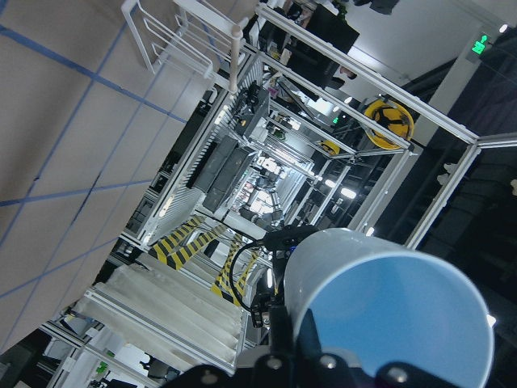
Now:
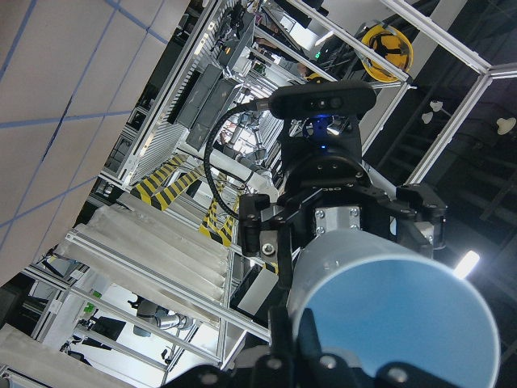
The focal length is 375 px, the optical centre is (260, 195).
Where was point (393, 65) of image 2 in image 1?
[395, 135]
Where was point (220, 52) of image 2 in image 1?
[237, 124]
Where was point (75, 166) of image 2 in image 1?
[99, 228]
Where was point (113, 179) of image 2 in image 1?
[133, 239]
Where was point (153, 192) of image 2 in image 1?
[169, 252]
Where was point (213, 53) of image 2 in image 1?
[230, 125]
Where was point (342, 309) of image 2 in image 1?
moved
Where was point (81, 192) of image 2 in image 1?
[103, 252]
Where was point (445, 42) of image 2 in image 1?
[432, 116]
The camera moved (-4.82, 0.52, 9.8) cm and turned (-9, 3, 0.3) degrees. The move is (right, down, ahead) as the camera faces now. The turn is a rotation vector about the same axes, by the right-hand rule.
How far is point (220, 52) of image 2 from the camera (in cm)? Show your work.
Same point in image 1: (237, 124)
Lens distortion: small
Without the rotation = (237, 124) rotated by (9, -3, -0.3) degrees = (215, 60)
Shift in y = 60 − 52 = 8 px, too small to triangulate
Depth ≈ 216.6 cm
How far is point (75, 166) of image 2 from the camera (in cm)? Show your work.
Same point in image 1: (99, 228)
Lens distortion: small
Without the rotation = (99, 228) rotated by (9, -3, -0.3) degrees = (75, 170)
Shift in y = 170 − 166 = 4 px, too small to triangulate
Depth ≈ 97.8 cm
